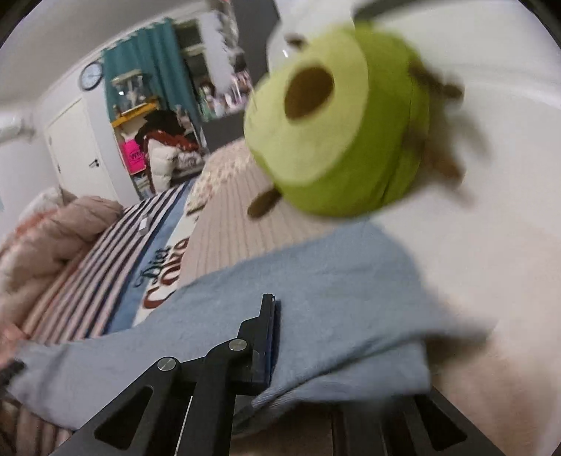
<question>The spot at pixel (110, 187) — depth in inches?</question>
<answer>97.9</answer>
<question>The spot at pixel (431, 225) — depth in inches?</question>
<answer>6.7</answer>
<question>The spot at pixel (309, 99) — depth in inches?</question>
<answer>9.5</answer>
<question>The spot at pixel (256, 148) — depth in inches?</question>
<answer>14.3</answer>
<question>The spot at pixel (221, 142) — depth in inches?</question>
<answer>46.7</answer>
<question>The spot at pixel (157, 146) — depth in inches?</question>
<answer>63.1</answer>
